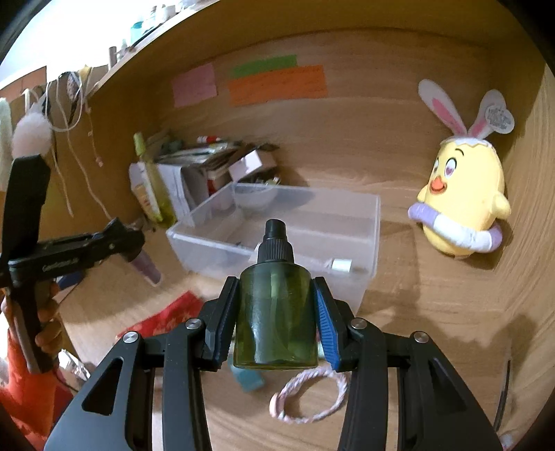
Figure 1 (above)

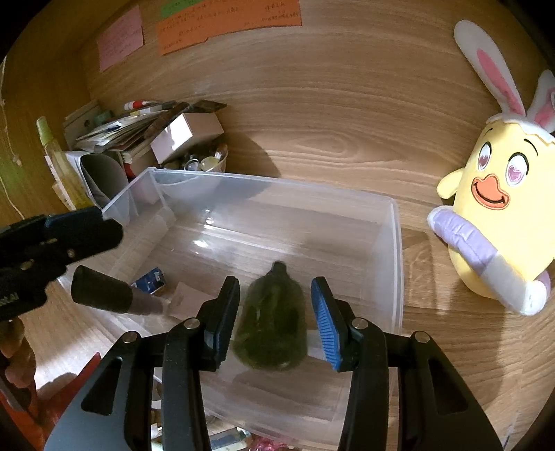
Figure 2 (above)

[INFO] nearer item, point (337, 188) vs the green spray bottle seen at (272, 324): The green spray bottle seen at (272, 324).
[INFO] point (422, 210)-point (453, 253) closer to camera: Point (453, 253).
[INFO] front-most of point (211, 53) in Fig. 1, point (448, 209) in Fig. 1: Point (448, 209) in Fig. 1.
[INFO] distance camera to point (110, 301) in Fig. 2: 10 centimeters.
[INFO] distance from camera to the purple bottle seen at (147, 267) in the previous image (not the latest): 20 centimeters.
